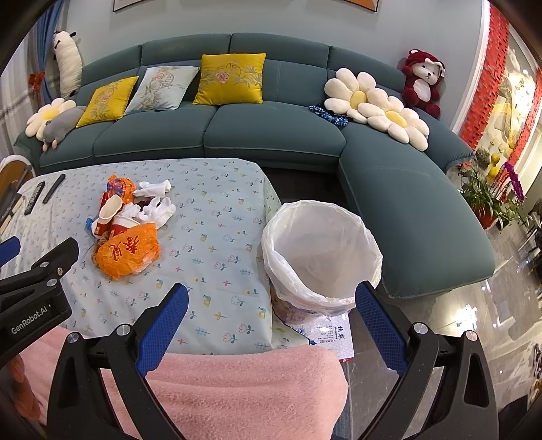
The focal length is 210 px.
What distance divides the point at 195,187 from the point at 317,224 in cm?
33.4

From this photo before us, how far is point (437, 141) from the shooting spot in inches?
40.26

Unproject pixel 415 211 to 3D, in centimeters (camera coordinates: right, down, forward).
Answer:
(51.1, -5.7, 62.5)

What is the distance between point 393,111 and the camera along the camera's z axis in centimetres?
112.4

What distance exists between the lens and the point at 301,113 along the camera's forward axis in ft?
3.469

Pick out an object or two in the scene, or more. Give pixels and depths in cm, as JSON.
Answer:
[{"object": "orange plastic bag", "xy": [128, 251], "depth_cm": 32.8}, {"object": "white liner", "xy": [321, 254], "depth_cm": 58.0}]

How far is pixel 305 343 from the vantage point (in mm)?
366

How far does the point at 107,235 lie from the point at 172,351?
27.9 centimetres

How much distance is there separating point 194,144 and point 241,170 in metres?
0.488

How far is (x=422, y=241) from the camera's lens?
54.8cm

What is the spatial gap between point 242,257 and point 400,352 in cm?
36.1

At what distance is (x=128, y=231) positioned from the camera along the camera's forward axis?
0.344 meters

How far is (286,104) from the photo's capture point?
116.7 cm

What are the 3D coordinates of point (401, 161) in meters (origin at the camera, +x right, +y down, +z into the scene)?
(0.628, -0.323, 0.848)

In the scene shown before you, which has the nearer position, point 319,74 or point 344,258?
point 344,258

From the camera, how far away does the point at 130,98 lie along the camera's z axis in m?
1.033

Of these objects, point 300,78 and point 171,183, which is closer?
point 171,183

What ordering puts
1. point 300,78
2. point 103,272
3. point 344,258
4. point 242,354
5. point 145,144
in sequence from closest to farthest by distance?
point 242,354 → point 103,272 → point 344,258 → point 145,144 → point 300,78
